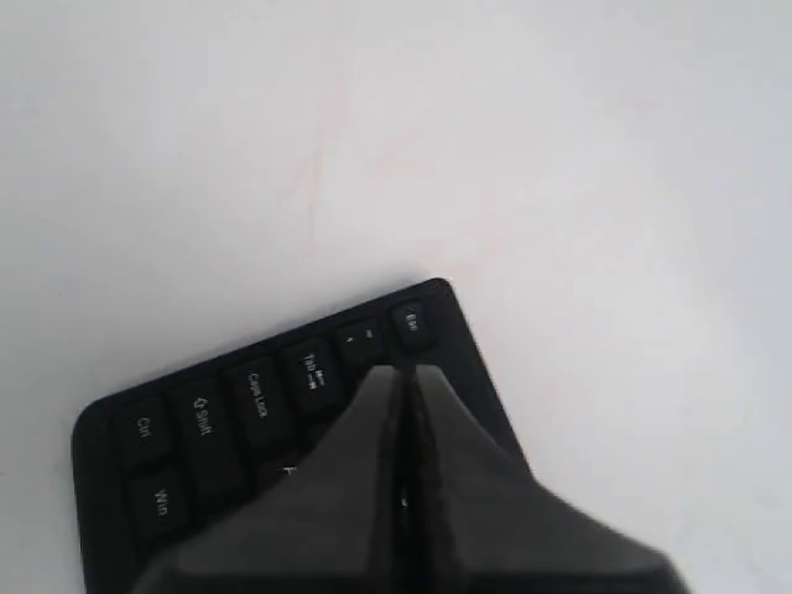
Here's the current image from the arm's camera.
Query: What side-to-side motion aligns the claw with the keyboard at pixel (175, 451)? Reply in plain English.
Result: It comes to 7.2 cm to the left.
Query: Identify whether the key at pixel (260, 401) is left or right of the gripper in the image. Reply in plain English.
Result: From what I can see, left.
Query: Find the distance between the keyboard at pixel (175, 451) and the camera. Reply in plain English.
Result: Roughly 19.9 cm from the viewpoint.
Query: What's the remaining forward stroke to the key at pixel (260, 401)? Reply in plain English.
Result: About 7.6 cm, forward only.
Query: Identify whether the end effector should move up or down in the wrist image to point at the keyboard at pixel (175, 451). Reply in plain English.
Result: That's a move down.
